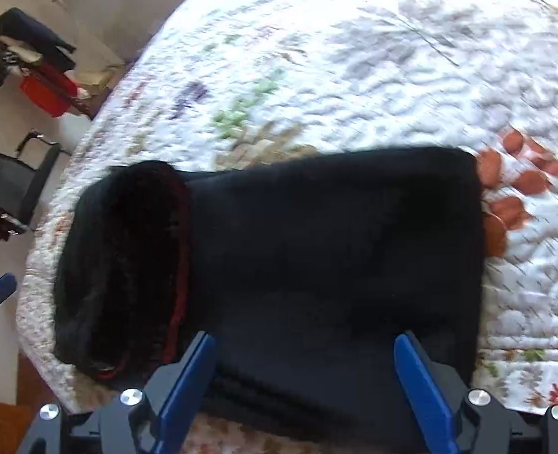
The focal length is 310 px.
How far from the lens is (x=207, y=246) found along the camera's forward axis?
0.635ft

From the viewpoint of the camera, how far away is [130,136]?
43.8cm

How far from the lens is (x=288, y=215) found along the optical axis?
169 millimetres

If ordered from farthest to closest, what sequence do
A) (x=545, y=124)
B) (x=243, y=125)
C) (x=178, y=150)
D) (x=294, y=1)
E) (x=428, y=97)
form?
(x=294, y=1) > (x=178, y=150) > (x=243, y=125) > (x=428, y=97) > (x=545, y=124)

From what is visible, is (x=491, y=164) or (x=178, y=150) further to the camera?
(x=178, y=150)

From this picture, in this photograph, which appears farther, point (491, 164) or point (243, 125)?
point (243, 125)

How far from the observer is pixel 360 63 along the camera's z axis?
0.24 m

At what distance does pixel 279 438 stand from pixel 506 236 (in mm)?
168

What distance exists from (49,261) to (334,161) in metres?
0.53

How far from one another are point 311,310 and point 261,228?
54 mm

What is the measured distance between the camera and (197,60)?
1.525 feet

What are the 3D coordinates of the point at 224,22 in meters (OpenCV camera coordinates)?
(-0.125, -0.444, 0.552)

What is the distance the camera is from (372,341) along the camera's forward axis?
0.432ft

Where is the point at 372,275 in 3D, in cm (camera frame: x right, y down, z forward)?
(4.5, 2.3, 14.1)

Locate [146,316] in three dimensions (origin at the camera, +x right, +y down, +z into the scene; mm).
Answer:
(-95, 61, 196)

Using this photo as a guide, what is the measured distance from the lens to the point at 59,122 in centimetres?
173.2

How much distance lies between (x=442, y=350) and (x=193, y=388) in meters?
0.11

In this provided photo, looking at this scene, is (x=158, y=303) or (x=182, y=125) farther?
(x=182, y=125)

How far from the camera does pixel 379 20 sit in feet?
0.86

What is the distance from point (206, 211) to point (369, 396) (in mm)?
149

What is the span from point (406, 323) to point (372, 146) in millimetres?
119

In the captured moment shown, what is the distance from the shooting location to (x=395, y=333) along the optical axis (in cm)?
12.8

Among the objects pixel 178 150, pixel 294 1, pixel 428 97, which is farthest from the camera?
pixel 294 1
